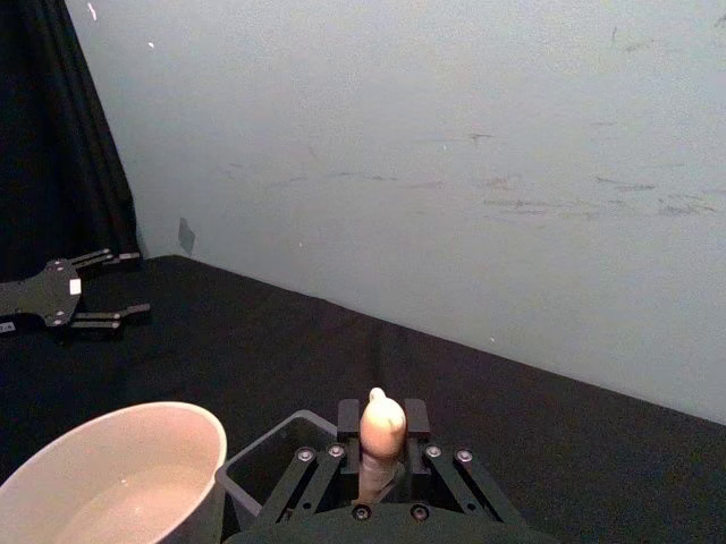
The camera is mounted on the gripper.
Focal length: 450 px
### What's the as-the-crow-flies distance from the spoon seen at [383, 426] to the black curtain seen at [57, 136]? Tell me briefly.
The distance is about 100.7 cm.

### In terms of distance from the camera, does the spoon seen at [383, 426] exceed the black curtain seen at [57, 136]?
no

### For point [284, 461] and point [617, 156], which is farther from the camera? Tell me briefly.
Point [617, 156], it's more distant.

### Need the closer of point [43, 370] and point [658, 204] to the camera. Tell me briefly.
Point [658, 204] is the nearer one.

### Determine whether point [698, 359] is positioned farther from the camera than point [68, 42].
no

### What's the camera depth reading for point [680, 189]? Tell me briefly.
31.4 cm.

